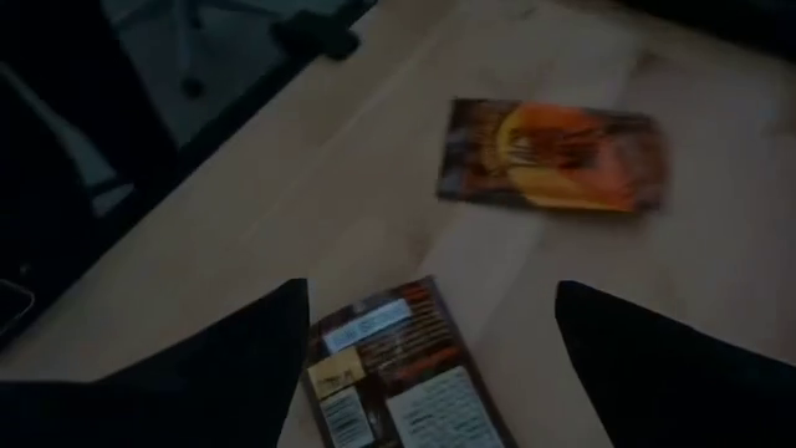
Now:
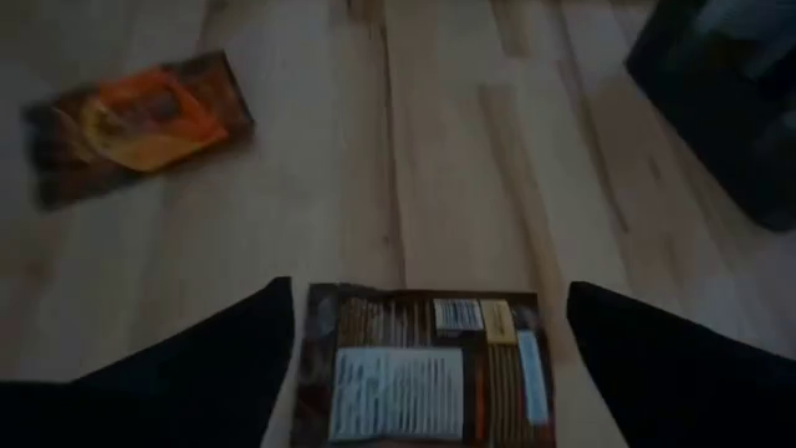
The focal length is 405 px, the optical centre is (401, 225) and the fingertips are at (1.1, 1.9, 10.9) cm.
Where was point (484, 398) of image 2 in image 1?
out of view
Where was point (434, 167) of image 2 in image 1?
out of view
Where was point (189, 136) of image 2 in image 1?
[589, 190]
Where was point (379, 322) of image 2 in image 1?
out of view
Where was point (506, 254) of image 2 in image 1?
out of view
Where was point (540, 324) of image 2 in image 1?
out of view
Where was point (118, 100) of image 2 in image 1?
[538, 126]
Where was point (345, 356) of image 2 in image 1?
out of view
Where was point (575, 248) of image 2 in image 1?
out of view
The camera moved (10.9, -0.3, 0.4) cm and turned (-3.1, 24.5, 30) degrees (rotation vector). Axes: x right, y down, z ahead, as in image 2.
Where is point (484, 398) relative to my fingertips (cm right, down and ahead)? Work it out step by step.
In image 1: out of view, so can't triangulate
Depth by eye ~ 19.1 cm
Right of the camera = (x - centre x) * depth / focal length = (484 - 401) * 19.1 / 405 = 3.9 cm
Down from the camera = (y - centre y) * depth / focal length = (398 - 225) * 19.1 / 405 = 8.2 cm
Offset = (right, down, depth) - fingertips = (3.9, 8.2, 19.1) - (1.1, 1.9, 10.9) = (2.8, 6.3, 8.2) cm
Would closing now pinch that exact spot? no
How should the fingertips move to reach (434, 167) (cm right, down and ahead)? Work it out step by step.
In image 1: out of view, so can't triangulate
Depth by eye ~ 26.3 cm
Right of the camera = (x - centre x) * depth / focal length = (434 - 401) * 26.3 / 405 = 2.1 cm
Down from the camera = (y - centre y) * depth / focal length = (167 - 225) * 26.3 / 405 = -3.8 cm
Offset = (right, down, depth) - fingertips = (2.1, -3.8, 26.3) - (1.1, 1.9, 10.9) = (1.0, -5.7, 15.4) cm
Would closing now pinch that exact spot? no
